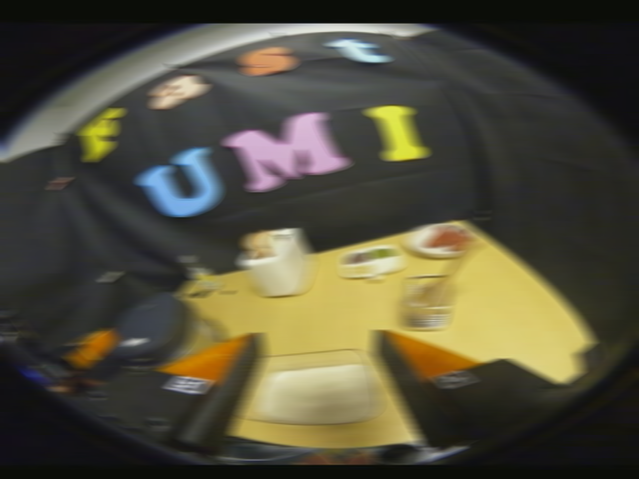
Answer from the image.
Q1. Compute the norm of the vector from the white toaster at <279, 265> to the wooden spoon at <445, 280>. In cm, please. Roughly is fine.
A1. About 38 cm.

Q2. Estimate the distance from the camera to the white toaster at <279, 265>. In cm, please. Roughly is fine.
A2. About 53 cm.

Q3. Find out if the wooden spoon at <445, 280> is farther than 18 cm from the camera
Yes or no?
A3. Yes.

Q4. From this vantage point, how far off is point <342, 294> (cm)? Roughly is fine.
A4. About 53 cm.

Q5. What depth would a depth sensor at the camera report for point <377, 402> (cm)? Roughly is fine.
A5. About 23 cm.

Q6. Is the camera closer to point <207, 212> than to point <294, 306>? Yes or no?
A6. No.

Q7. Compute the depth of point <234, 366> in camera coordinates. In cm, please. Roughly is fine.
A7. About 9 cm.

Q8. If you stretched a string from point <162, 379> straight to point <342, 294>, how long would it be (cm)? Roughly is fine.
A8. About 51 cm.

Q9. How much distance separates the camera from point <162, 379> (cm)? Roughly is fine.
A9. About 5 cm.

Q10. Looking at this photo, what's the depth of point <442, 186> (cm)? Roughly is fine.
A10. About 74 cm.

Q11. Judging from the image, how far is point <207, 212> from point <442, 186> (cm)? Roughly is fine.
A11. About 95 cm.

